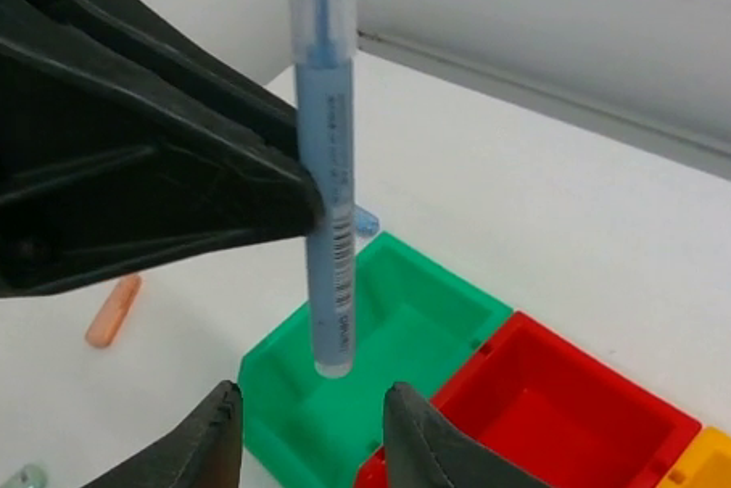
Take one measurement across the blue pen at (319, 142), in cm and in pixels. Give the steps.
Actual span ≈ 1.1 cm
Edges: (299, 144), (354, 140)
Span in pixels = √((354 − 299)² + (144 − 140)²) = 55 px
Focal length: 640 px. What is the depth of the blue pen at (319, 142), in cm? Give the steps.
Depth = focal length × actual span ÷ span in pixels = 640 × 1.1 ÷ 55 = 12.8 cm
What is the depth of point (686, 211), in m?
0.49
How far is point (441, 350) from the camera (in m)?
0.48
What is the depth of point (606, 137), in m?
0.56
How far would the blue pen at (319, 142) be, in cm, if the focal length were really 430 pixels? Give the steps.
Depth = focal length × actual span ÷ span in pixels = 430 × 1.1 ÷ 55 = 8.6 cm
